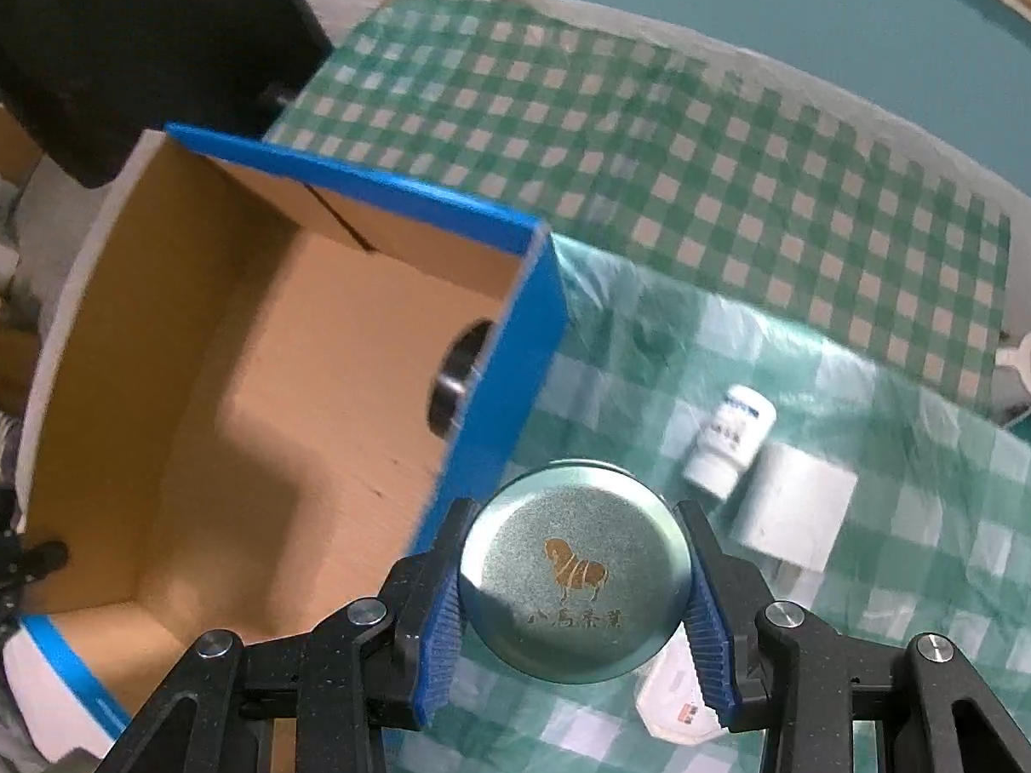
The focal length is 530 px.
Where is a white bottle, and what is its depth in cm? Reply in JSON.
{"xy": [735, 432], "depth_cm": 22.6}
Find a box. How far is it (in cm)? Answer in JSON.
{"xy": [234, 460], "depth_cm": 26.5}
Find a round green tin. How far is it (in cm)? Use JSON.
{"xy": [575, 567], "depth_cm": 8.6}
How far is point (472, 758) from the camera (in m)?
0.228
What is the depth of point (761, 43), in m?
0.581
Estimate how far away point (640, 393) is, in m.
0.258
